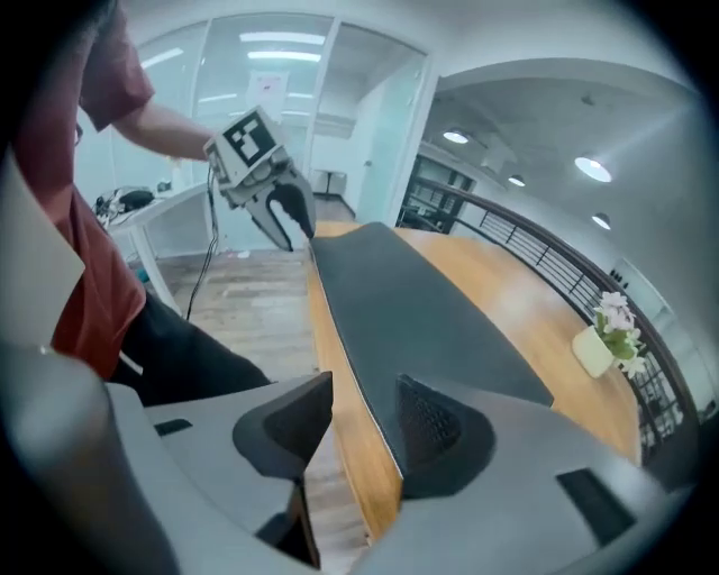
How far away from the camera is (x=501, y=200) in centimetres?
517.7

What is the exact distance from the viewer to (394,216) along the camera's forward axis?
202.2 cm

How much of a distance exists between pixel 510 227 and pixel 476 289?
26.447ft

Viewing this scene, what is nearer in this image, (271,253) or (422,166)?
(271,253)

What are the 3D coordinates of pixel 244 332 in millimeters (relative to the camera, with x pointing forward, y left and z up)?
(1026, 841, -304)

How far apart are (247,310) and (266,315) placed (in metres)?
0.167

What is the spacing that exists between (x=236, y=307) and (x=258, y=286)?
278 mm

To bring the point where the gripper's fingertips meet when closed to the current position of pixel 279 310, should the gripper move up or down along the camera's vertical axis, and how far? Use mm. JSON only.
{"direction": "down", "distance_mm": 111}

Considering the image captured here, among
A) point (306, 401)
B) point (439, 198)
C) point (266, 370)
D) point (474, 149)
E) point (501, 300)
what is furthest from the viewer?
point (439, 198)

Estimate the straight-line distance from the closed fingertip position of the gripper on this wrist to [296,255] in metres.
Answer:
1.939

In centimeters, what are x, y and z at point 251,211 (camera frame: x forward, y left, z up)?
(20.0, 15.9, 11.0)

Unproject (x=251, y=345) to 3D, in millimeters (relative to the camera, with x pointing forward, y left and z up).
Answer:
(978, 754, -371)

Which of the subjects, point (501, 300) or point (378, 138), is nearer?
point (501, 300)

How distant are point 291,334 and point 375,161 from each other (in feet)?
7.857

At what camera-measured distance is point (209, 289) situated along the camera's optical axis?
1.195 m

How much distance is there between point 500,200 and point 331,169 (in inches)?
252.52

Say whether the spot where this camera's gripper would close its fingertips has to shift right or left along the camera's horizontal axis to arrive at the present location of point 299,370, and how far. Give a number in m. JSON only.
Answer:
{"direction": "left", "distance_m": 0.400}

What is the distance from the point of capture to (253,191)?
7.57 inches

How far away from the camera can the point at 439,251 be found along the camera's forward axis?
1.626ft

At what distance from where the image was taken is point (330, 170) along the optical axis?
402.2cm

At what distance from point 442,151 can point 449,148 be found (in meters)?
0.274

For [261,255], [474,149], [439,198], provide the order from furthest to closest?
[439,198] > [474,149] > [261,255]

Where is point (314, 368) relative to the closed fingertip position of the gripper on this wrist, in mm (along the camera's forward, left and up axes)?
(891, 314, -451)

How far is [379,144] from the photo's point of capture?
1.897m

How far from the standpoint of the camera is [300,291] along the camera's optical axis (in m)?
1.444

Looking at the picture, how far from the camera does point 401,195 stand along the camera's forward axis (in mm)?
1863
